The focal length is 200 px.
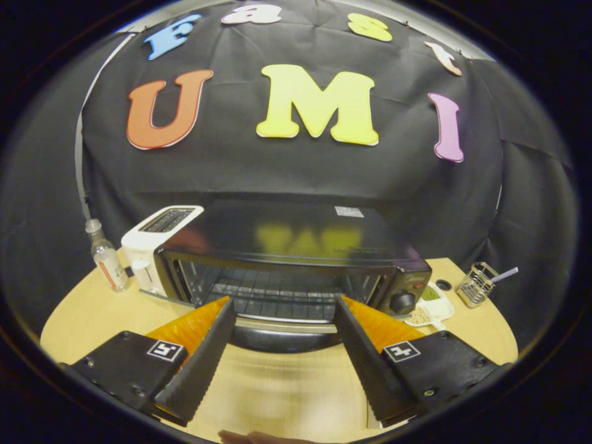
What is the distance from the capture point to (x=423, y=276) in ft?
0.611

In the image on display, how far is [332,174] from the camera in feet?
1.685

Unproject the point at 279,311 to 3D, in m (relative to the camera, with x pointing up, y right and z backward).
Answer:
(-0.173, -0.026, -0.305)

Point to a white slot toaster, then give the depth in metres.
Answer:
(160, 237), 0.270 metres

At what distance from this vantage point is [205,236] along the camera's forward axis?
8.80 inches

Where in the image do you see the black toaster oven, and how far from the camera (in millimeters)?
(294, 246), 218 millimeters

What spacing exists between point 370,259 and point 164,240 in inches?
11.72

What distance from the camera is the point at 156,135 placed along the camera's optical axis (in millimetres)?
416

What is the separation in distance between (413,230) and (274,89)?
66.7 centimetres

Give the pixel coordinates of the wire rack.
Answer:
(277, 296)

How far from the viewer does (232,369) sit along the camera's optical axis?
0.669 feet

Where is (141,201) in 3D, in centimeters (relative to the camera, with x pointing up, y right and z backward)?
(7.4, -47.7, -47.4)

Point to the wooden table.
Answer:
(91, 320)

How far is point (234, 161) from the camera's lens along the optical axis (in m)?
0.482

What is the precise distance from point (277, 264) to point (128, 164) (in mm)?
615

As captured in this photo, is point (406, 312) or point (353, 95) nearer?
point (406, 312)

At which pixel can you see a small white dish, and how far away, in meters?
[430,311], 0.314 meters

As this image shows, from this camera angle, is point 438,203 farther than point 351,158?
Yes

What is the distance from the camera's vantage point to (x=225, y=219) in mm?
279

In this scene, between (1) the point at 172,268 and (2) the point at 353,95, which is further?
(2) the point at 353,95

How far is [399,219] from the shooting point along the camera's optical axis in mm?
574

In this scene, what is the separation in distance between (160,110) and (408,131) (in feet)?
2.480

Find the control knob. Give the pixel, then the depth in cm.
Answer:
(402, 301), 19.8 cm
